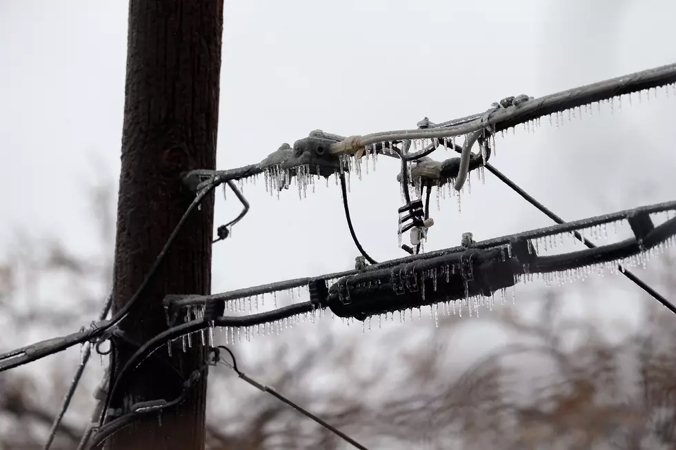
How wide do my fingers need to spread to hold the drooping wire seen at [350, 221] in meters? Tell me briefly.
To fit around the drooping wire seen at [350, 221], the fingers should spread 0.01 m.

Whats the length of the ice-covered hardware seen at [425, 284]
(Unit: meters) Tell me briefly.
Measured along its longest side, the ice-covered hardware seen at [425, 284] is about 0.53 m.

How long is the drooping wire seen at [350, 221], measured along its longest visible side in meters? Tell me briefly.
The longest measurement of the drooping wire seen at [350, 221] is around 0.28 m.

